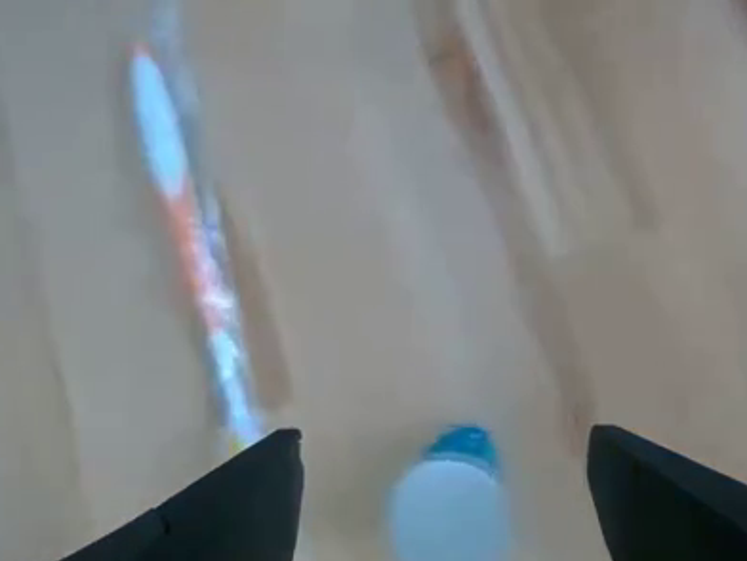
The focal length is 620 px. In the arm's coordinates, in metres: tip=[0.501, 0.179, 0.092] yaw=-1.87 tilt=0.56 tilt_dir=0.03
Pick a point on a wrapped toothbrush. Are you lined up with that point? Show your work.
Wrapped toothbrush: pixel (187, 249)
Where the gripper would land: (461, 448)
Gap right in the picture: about -0.101 m
Gap up in the picture: about 0.067 m
Picture right, in the arm's axes = (cos(yaw), sin(yaw)) = (cos(-1.87), sin(-1.87)) = (-0.295, -0.956)
Picture up, in the arm's axes = (-sin(yaw), cos(yaw)) = (0.956, -0.295)
Move = gap right * picture right + gap up * picture up = -0.101 * (-0.295, -0.956) + 0.067 * (0.956, -0.295) = (0.094, 0.077) m
Target = tip + move = (0.501, 0.179) + (0.094, 0.077) = (0.595, 0.256) m
Length of the move = sqrt(0.094^2 + 0.077^2) = 0.122 m
Lined up (within 0.02 m)? 0.122 >= 0.02, so no
